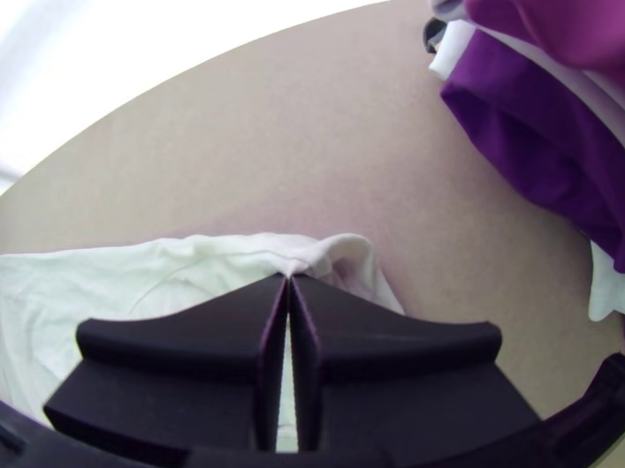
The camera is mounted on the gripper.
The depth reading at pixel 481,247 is 15 cm.
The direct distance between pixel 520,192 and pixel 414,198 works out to 7 cm.
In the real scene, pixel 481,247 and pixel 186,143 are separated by 21 cm, point to point.
